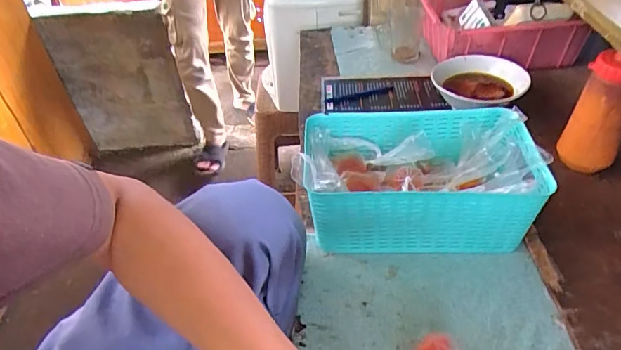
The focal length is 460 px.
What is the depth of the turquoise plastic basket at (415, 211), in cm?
60.3
